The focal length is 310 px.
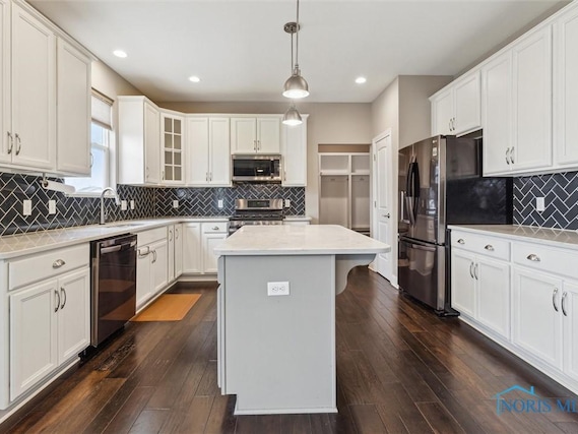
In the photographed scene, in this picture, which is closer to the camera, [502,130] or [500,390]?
[500,390]

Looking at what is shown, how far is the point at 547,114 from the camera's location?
2.35 meters

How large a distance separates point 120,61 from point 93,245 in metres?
2.44

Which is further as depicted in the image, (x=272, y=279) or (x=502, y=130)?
(x=502, y=130)

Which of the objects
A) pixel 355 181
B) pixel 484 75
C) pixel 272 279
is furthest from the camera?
pixel 355 181

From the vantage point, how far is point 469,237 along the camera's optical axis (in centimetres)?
283

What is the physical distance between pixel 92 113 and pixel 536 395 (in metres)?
4.49

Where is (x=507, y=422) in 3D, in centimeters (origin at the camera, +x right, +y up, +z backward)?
(115, -108, -166)

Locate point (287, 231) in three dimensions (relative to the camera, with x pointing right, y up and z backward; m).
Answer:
(-0.01, -0.12, -2.56)

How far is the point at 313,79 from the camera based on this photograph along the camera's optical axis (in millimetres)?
4149

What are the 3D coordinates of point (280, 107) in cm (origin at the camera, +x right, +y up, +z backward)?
(-14, 182, -508)

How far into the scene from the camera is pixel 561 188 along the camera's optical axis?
2609 millimetres

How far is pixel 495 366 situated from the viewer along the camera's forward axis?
87.0 inches

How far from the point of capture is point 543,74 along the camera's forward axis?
237 cm

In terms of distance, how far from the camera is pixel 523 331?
7.31 feet

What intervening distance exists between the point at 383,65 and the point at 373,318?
9.65 ft

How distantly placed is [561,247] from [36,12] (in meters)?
3.71

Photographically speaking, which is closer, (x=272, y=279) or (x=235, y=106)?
(x=272, y=279)

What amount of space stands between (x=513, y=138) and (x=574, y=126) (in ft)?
1.73

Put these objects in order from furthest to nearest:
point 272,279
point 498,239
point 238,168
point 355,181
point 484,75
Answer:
point 355,181 → point 238,168 → point 484,75 → point 498,239 → point 272,279

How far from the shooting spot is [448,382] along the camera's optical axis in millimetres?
2003

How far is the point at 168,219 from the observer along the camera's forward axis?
14.0 ft

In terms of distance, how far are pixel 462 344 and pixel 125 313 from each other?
2.90 meters
